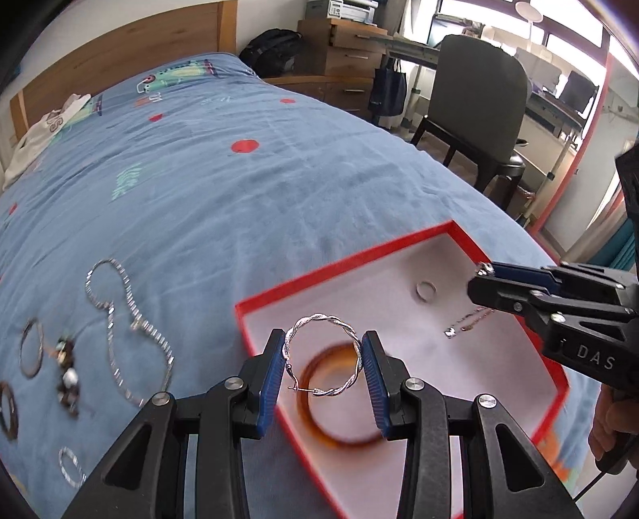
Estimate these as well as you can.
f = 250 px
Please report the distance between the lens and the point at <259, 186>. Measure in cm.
27.9 cm
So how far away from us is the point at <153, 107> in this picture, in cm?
54.7 cm
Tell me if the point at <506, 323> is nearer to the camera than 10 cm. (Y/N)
N
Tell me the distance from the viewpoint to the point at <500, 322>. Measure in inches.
7.3 in
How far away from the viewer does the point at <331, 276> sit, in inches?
7.1 in
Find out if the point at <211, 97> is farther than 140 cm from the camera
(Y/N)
N
